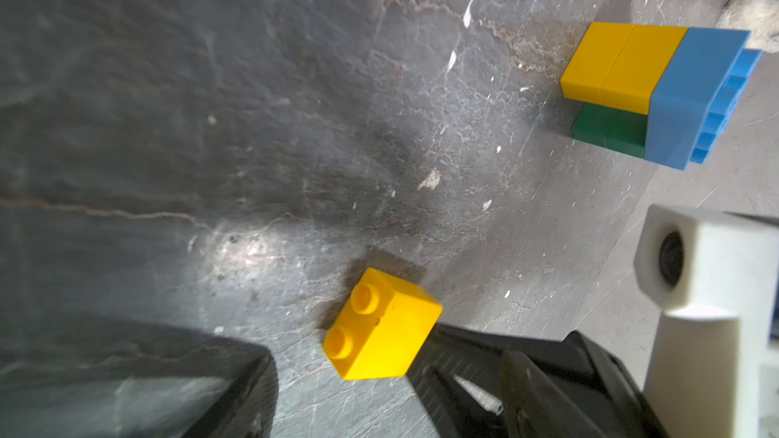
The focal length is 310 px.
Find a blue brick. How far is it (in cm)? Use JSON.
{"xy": [694, 93], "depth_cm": 12.1}
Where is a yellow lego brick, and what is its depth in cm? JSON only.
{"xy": [387, 318], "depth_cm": 10.4}
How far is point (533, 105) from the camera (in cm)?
14.9
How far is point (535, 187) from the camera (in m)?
0.191
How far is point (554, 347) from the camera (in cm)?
12.5
